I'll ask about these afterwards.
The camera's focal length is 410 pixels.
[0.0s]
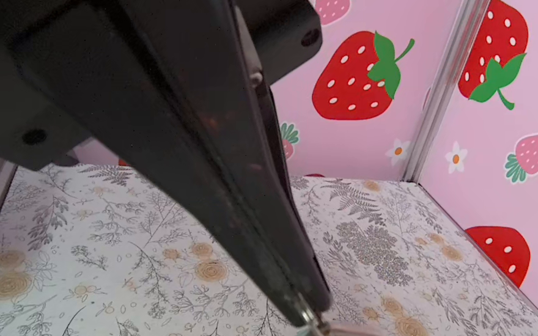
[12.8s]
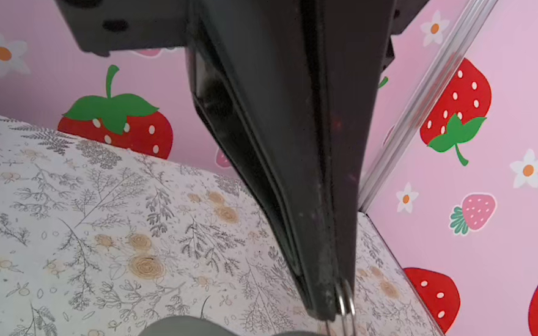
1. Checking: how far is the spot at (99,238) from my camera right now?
Around 51.6 centimeters
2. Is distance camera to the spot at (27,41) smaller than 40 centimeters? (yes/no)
No
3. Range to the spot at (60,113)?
Around 71.8 centimeters
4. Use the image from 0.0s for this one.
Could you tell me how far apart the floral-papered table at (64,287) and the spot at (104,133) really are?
Around 43.9 centimeters
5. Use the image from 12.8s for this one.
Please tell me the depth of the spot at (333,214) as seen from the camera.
Around 10.0 centimeters
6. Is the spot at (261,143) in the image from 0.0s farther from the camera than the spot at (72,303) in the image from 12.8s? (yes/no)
No
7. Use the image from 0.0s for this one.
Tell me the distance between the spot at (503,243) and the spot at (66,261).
Around 66.9 centimeters
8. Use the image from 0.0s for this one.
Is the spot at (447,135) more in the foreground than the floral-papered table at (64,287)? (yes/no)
No
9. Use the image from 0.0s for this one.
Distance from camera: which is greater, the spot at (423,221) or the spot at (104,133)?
The spot at (423,221)
